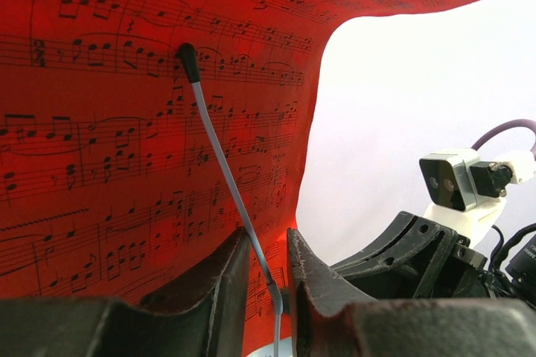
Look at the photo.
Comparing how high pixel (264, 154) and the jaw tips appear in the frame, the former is higher.
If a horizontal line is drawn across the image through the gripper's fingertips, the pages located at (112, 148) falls above it.
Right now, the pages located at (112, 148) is 7 cm from the gripper tips.
